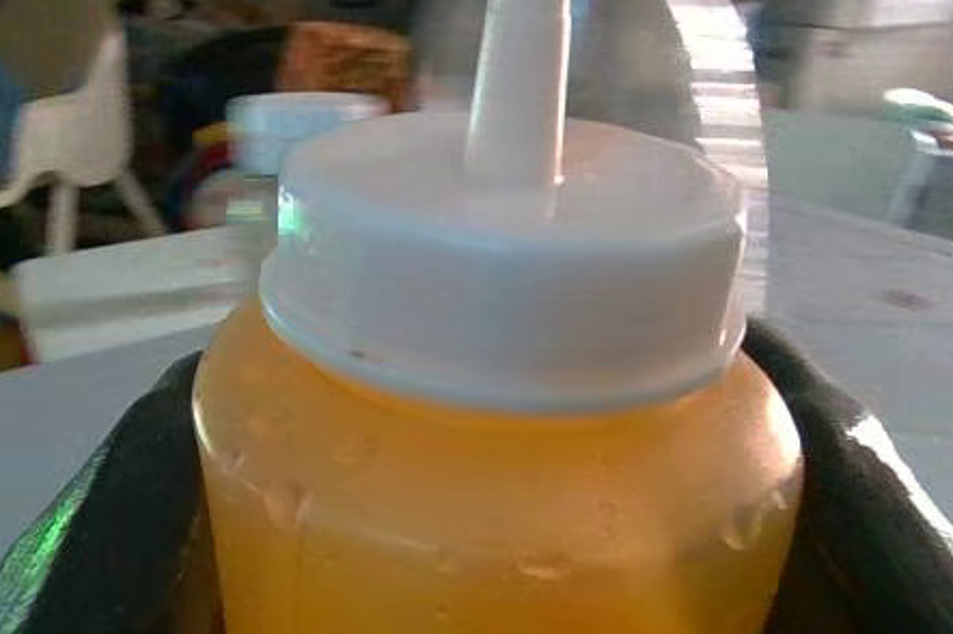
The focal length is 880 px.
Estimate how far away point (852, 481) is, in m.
0.06
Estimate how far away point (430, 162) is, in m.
0.06
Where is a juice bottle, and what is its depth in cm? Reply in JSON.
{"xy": [425, 339], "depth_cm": 5.6}
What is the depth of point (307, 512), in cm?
5.6
